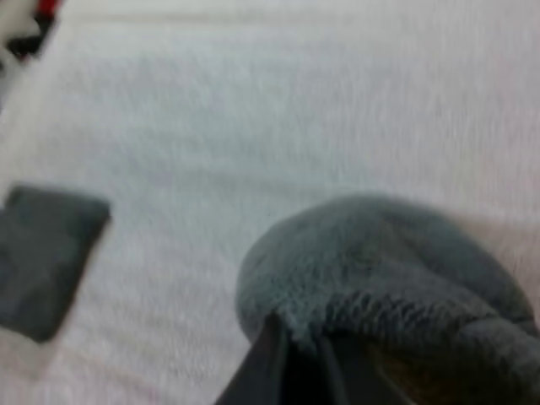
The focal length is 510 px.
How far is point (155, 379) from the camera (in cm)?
45.6
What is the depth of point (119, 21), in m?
0.61
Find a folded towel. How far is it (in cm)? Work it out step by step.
Location: (46, 258)
Opposite edges: (5, 326), (64, 192)
Size in pixels = sqrt((64 - 5)^2 + (326 - 192)^2) = 146 px
True size: about 14.0 cm
Distance = focal length * true size / size in pixels = 510 * 14.0 / 146 = 48.9 cm
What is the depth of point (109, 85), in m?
0.59
